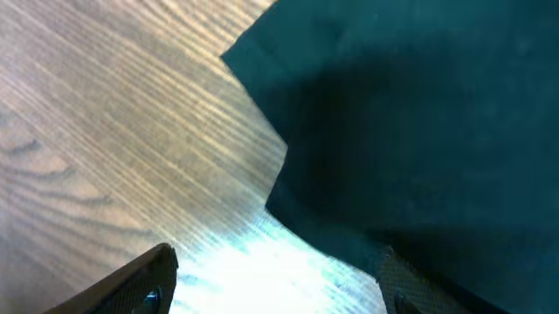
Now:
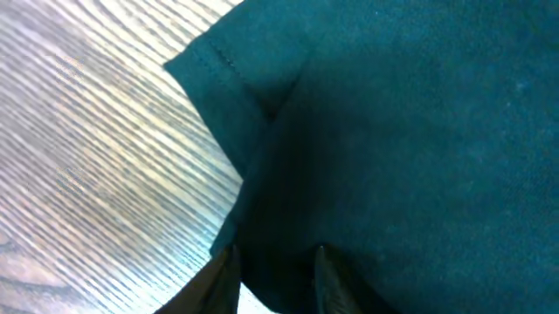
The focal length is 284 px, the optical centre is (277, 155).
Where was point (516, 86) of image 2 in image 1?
[520, 45]
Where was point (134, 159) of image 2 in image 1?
[194, 128]
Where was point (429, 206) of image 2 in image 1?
[440, 155]
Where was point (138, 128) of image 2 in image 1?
[197, 103]
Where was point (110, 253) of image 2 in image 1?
[179, 204]
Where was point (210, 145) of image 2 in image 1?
[253, 114]
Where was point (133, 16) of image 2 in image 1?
[189, 12]
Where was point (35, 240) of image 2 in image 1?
[124, 195]
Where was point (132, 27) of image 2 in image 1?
[189, 22]
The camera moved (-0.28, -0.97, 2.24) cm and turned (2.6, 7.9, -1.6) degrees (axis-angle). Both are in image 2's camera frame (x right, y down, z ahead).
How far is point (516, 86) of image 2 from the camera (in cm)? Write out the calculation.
In image 1: (520, 45)
Lens distortion: small
Corrected for the turn = (520, 45) rotated by (-2.6, -7.9, 1.6) degrees = (458, 75)
Parallax in x = 458 - 516 = -58 px
Pixels from centre = 458 - 277 = 181 px
Depth = (focal length * move right - pixels from centre * move ahead) / parallax = (284 * (-0.28) - 181 * 2.24) / (-58) = (-79.52 - 405.44) / (-58) = -484.96 / (-58) = 8.4 cm
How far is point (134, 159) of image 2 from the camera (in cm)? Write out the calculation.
In image 1: (194, 128)
Lens distortion: small
Corrected for the turn = (194, 128) rotated by (-2.6, -7.9, 1.6) degrees = (150, 137)
Parallax in y = 137 - 159 = -22 px
Pixels from centre = 137 - 155 = -18 px
Depth = (focal length * move down - pixels from centre * move ahead) / parallax = (284 * (-0.97) - (-18) * 2.24) / (-22) = (-275.48 - (-40.32)) / (-22) = -235.16 / (-22) = 10.7 cm
